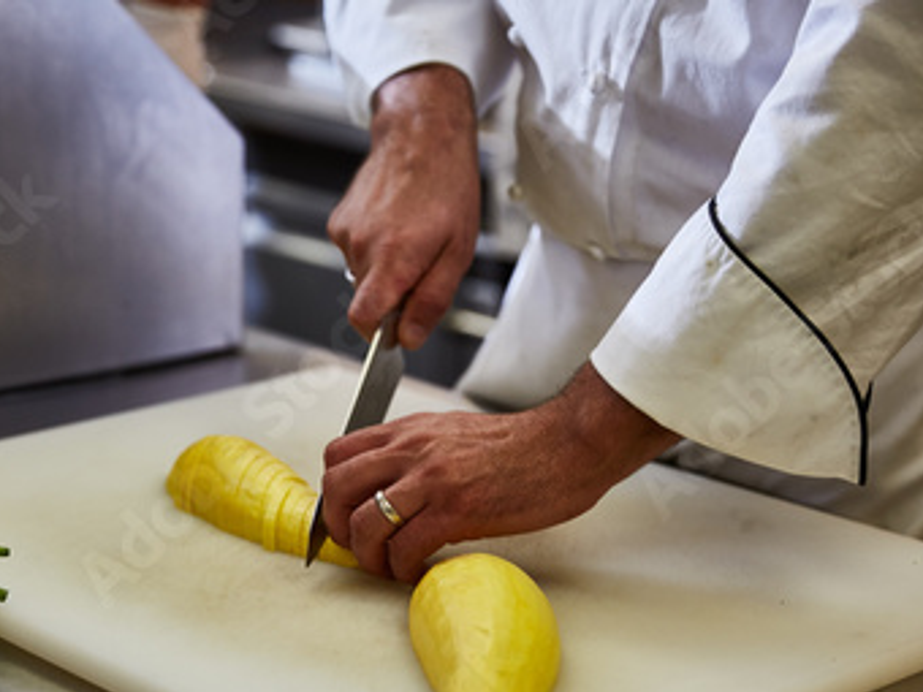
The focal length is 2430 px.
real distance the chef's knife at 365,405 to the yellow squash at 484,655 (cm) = 35.0
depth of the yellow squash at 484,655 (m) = 1.268
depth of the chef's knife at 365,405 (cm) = 158.6
